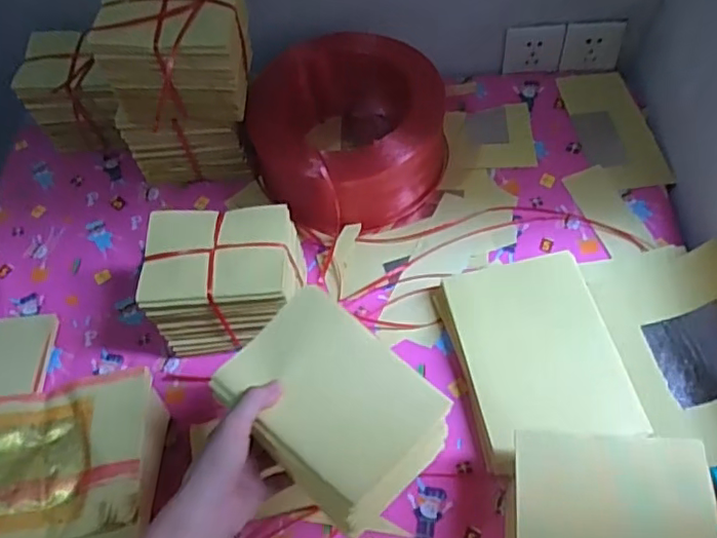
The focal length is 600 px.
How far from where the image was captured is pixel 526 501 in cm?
52.0

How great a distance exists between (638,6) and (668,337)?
1.563ft

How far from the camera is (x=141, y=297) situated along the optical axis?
63.9cm

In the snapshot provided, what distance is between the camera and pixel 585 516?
1.680 feet

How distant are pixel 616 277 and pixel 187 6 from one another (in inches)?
23.70

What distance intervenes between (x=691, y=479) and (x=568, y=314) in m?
0.214

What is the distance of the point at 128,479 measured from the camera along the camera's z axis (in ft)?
1.814

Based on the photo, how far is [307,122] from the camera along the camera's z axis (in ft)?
2.829

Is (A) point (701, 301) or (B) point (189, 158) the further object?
(B) point (189, 158)

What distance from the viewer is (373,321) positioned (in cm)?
74.6

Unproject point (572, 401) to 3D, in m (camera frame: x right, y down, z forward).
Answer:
(0.225, 0.139, 0.628)

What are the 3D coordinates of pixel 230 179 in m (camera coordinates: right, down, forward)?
(-0.187, -0.131, 0.872)

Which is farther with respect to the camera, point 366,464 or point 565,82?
point 565,82

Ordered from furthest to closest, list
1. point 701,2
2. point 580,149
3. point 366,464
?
point 580,149
point 701,2
point 366,464

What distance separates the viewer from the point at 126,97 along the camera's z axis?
748mm

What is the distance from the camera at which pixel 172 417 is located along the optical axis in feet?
2.306

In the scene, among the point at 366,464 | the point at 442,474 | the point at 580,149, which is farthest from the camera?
the point at 580,149

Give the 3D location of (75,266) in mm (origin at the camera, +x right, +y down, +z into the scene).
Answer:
(-384, -3, 813)

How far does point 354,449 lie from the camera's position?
1.590ft

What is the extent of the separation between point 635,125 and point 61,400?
820mm

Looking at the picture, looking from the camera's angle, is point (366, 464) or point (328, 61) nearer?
point (366, 464)

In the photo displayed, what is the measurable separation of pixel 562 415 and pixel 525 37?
1.849 ft

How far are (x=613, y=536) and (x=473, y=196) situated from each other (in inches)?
18.14
